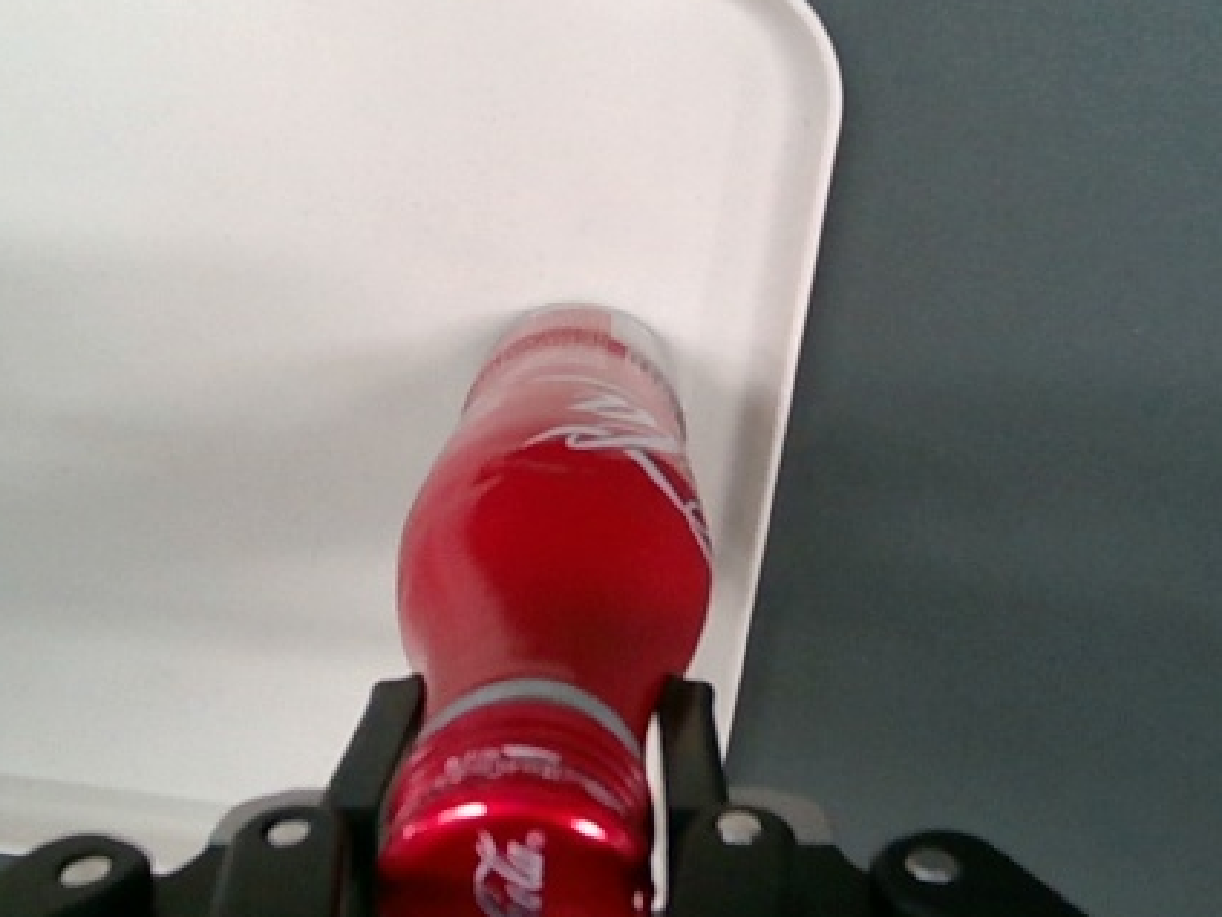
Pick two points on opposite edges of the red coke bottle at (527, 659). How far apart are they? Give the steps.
Actual span ~ 3.8 cm
Edges: (406, 646), (675, 676)
Apparent span = sqrt((675 - 406)**2 + (676 - 646)**2) = 271 px
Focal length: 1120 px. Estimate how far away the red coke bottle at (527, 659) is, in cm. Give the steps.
Distance from the camera = focal length * actual span / apparent span = 1120 * 3.8 / 271 = 15.7 cm
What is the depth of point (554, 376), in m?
0.22
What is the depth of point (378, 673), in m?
0.32
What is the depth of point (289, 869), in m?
0.10
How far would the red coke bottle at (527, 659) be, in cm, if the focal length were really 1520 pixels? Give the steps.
Distance from the camera = focal length * actual span / apparent span = 1520 * 3.8 / 271 = 21.3 cm
